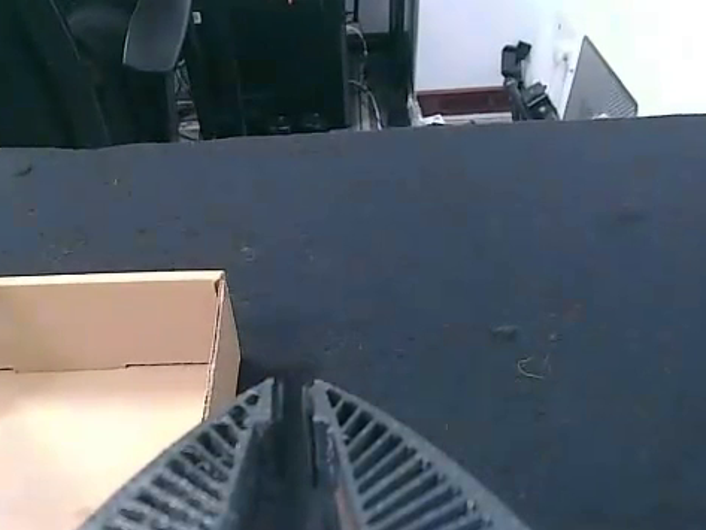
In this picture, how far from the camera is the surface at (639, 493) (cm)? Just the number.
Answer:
23.6
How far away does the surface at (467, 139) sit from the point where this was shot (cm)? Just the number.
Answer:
39.6
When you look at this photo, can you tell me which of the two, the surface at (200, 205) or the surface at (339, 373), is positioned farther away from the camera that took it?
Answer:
surface at (200, 205)
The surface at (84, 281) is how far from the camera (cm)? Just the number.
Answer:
24.9
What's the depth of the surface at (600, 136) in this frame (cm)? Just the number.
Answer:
39.2
